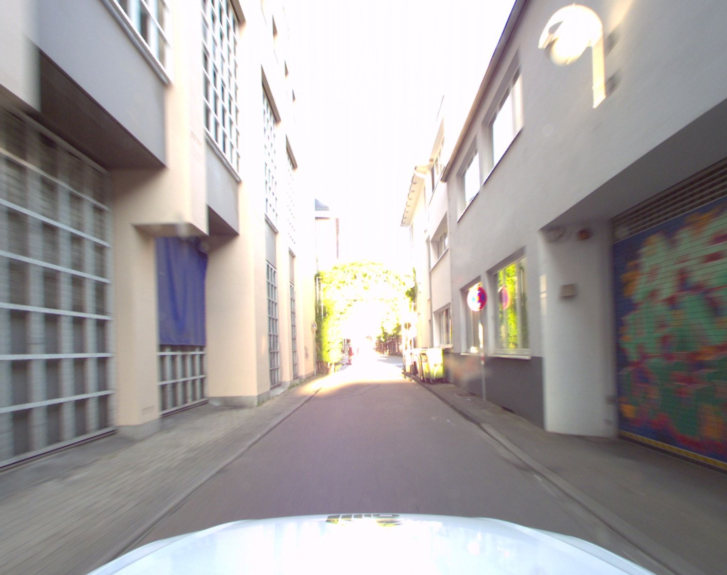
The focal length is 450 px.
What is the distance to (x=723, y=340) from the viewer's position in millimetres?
4831

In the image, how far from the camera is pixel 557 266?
7.54m

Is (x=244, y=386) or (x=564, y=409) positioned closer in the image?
(x=564, y=409)

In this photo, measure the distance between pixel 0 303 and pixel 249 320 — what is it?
22.7 ft

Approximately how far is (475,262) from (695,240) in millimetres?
6816

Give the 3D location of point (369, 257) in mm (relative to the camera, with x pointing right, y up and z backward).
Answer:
(357, 1731, -28292)

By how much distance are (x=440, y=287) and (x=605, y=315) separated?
11.5 meters

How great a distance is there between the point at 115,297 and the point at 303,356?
1420cm

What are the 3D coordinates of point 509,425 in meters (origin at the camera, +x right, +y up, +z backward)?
(2.63, -2.46, -7.83)

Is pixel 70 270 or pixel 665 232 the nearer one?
pixel 665 232

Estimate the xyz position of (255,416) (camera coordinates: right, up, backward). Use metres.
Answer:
(-2.36, -2.82, -9.55)

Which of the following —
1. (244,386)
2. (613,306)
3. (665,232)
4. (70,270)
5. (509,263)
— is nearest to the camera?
(665,232)

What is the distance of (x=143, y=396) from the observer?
295 inches

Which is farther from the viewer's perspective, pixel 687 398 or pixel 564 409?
pixel 564 409

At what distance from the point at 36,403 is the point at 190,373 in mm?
5063

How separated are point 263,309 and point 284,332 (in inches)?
167

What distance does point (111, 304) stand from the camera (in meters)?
7.44

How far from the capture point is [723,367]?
4.83m

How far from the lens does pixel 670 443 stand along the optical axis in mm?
5585

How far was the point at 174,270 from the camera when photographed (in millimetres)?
10050

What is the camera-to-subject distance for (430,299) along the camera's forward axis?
21117 mm

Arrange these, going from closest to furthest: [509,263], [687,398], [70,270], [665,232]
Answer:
[687,398]
[665,232]
[70,270]
[509,263]

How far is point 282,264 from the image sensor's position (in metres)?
17.4
